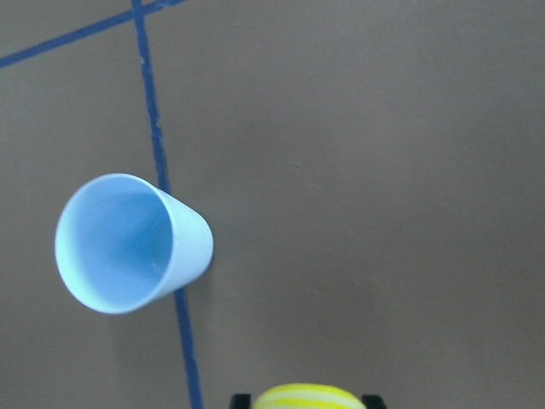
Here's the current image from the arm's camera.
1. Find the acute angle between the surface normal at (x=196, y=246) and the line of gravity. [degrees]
84 deg
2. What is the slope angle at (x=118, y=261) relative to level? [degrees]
86 deg
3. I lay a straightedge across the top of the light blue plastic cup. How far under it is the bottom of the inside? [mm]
80 mm
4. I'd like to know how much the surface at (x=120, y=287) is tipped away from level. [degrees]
84 deg
